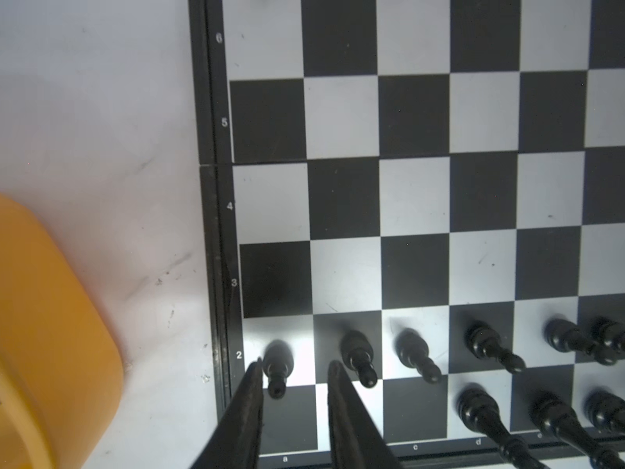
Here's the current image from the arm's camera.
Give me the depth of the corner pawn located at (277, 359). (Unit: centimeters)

About 13 centimeters from the camera.

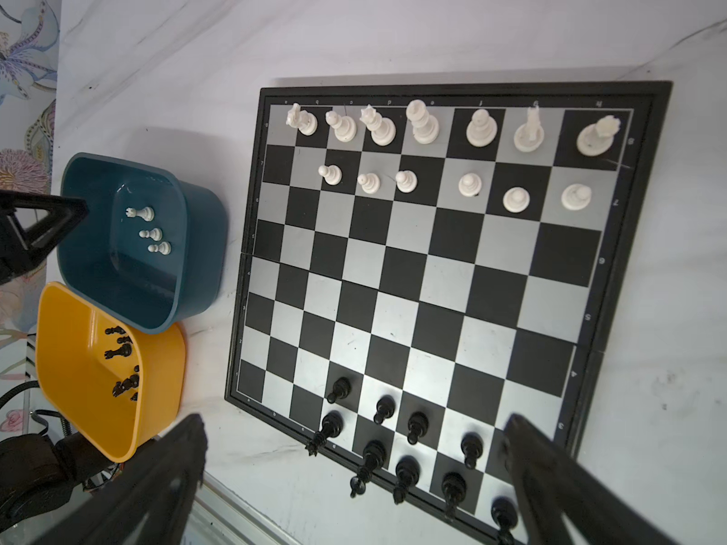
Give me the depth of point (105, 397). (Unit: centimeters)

About 43 centimeters from the camera.

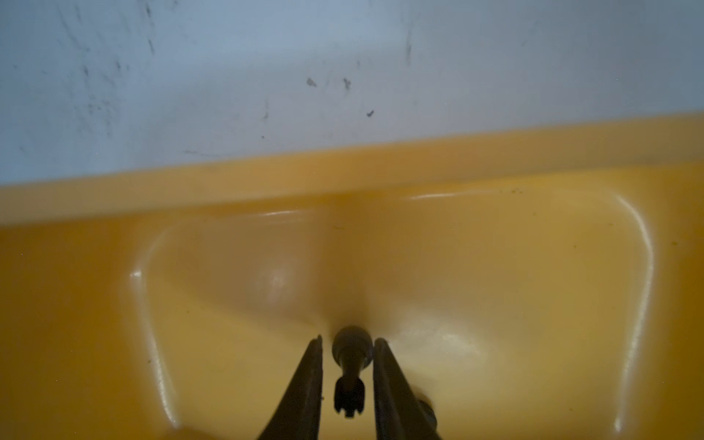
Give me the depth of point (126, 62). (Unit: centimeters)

About 9 centimeters from the camera.

